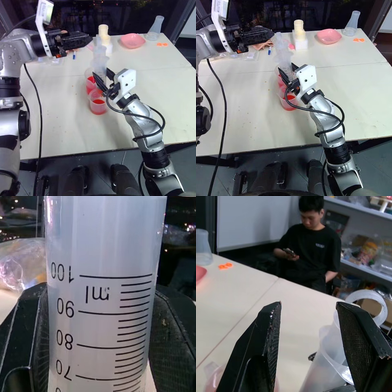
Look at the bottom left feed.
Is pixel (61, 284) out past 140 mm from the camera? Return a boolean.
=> false
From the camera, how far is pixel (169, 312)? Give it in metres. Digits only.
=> 0.076
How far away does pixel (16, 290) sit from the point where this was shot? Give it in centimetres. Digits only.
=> 56.0
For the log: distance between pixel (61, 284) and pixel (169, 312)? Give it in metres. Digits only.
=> 0.030
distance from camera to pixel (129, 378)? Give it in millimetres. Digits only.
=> 83
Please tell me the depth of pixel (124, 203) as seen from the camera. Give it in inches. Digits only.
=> 2.7
